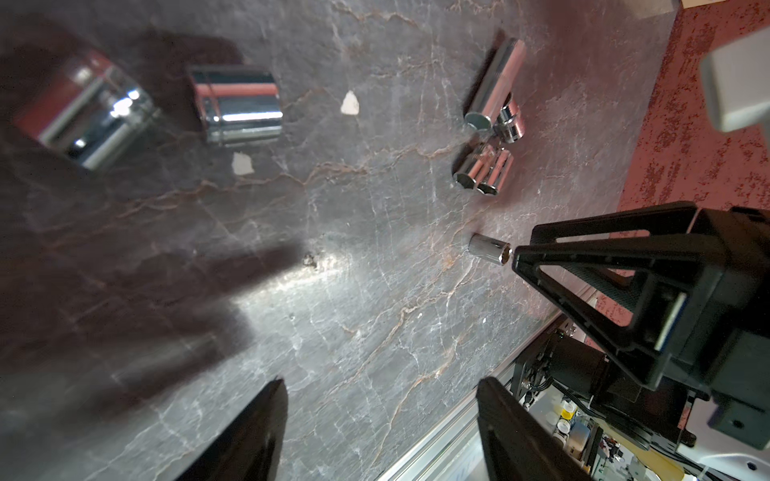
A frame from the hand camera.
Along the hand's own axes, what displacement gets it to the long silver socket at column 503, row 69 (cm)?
You'd move 6.9 cm right, 9.9 cm up and 11.4 cm forward.
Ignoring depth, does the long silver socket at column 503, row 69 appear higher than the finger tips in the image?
Yes.
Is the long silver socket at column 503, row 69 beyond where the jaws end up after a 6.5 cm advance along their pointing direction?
Yes
